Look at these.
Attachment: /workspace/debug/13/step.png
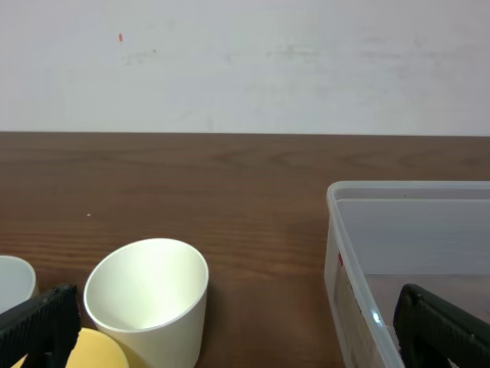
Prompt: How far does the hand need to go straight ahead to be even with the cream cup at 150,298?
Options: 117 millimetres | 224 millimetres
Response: 117 millimetres

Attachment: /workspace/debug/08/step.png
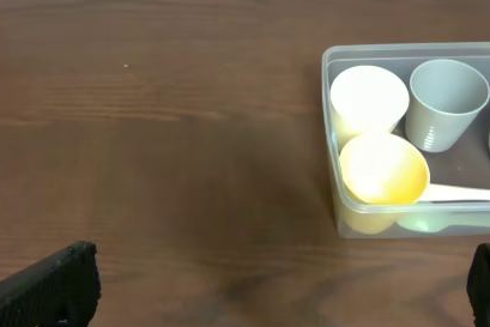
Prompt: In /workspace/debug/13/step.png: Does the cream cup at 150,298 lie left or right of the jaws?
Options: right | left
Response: left

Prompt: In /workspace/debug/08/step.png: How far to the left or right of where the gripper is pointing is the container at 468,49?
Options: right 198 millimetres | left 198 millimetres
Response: right 198 millimetres

